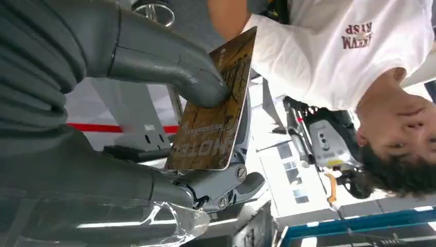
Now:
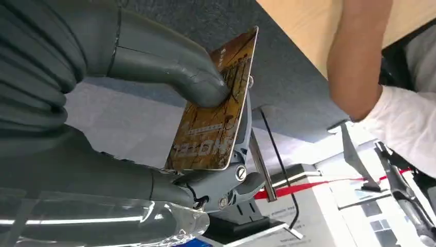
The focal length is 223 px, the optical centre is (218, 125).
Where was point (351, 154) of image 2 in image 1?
[271, 104]
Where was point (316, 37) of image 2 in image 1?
out of view
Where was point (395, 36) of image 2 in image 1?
out of view
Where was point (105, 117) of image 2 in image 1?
out of view
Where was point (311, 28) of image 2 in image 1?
out of view
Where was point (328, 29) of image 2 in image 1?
out of view
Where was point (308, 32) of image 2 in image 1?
out of view
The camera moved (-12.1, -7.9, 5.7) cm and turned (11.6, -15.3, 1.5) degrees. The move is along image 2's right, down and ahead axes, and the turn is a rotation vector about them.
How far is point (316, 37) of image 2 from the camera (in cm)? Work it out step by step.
Same point in image 1: out of view, so can't triangulate
Estimated depth ≈ 37.6 cm
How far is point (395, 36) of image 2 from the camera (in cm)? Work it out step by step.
Same point in image 1: out of view, so can't triangulate
Estimated depth ≈ 43.5 cm
